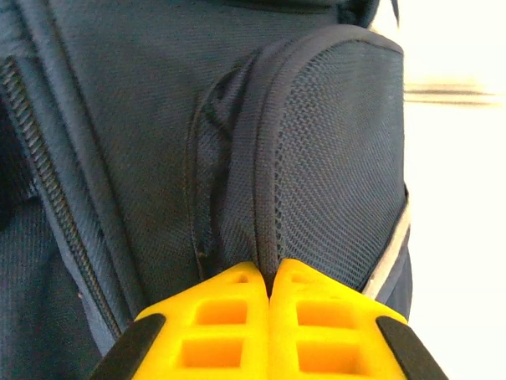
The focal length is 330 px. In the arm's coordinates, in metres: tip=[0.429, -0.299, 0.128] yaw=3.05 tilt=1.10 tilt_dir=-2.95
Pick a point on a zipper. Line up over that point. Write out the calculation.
Zipper: at (21, 111)
Going straight down, the gripper lands at: (207, 260)
Offset right in the picture ≈ -0.036 m
Offset up in the picture ≈ 0.049 m
Picture right, in the arm's axes = (cos(yaw), sin(yaw)) = (cos(3.05), sin(3.05)) = (-0.996, 0.091)
Picture up, in the arm's axes = (-sin(yaw), cos(yaw)) = (-0.091, -0.996)
Move = offset right × picture right + offset up × picture up = -0.036 × (-0.996, 0.091) + 0.049 × (-0.091, -0.996) = (0.031, -0.052) m
Target = tip + move = (0.429, -0.299) + (0.031, -0.052) = (0.460, -0.351) m
Length of the move = √(0.031² + (-0.052)²) = 0.061 m
Lined up before the move (within 0.02 m)? 0.061 ≥ 0.02, so no
